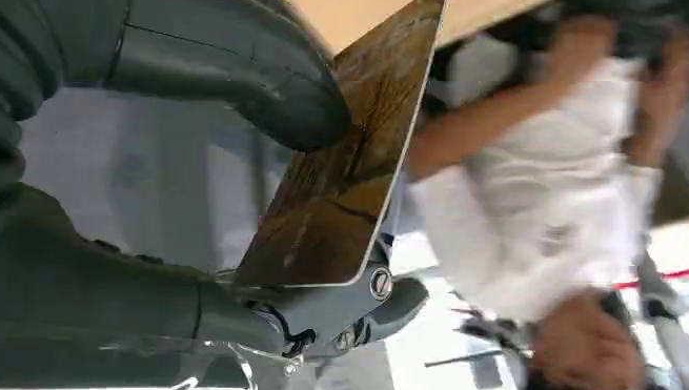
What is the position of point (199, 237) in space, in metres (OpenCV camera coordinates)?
(-0.380, 0.110, 1.184)

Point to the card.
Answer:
[345,156]

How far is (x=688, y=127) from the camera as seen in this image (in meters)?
2.515

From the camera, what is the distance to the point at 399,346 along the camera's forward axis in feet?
17.683

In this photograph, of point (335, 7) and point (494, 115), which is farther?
point (494, 115)

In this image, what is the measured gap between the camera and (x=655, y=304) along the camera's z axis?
4.597 ft

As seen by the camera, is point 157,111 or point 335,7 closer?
point 335,7

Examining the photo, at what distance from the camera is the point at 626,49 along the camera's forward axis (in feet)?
2.618

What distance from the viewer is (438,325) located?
5856 millimetres

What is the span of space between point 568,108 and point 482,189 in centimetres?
20.7

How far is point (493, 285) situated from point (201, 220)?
2.494 feet

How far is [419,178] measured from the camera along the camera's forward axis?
84.7cm

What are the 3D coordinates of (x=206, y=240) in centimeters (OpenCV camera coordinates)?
(-36.6, 12.0, 120.1)

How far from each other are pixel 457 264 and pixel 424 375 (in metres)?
5.314

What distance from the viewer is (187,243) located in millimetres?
1135

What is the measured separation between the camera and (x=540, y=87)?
0.768 metres

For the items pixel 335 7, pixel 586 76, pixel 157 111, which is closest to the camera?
pixel 335 7

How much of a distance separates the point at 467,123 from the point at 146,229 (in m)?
0.792
